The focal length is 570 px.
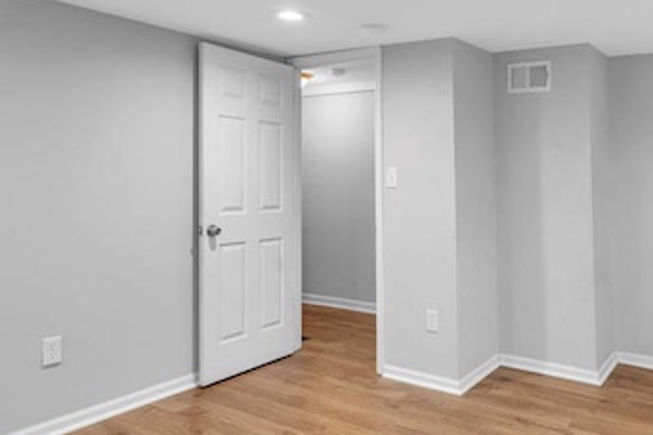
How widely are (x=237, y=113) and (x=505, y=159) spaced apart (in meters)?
1.81

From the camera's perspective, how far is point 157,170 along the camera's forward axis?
11.6 feet

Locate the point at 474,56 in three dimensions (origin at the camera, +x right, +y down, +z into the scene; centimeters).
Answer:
(97, -106, 355)

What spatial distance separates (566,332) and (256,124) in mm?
2479

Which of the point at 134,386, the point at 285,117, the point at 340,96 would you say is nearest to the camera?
the point at 134,386

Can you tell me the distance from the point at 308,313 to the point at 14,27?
3.62 meters

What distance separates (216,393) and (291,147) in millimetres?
1707

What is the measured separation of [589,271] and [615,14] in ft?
5.25

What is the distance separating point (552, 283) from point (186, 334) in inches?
92.0

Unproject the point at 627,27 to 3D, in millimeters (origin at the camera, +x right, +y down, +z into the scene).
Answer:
(1675, -1063, 2883)

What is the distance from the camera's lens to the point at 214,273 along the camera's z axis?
3748mm

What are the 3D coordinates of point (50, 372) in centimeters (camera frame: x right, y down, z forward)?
(-132, 75, 314)

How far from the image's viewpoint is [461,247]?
11.4 feet

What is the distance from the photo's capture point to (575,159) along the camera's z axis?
3410 millimetres

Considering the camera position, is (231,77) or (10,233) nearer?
(10,233)

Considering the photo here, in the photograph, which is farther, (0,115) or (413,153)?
(413,153)

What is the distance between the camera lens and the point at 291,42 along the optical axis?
12.1 feet

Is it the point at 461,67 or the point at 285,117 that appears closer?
the point at 461,67

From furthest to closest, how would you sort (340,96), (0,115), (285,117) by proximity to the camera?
(340,96)
(285,117)
(0,115)

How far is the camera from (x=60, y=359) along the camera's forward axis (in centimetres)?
317

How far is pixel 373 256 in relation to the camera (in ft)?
18.5

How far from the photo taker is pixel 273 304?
4.17 m

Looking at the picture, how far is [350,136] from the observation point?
19.0ft
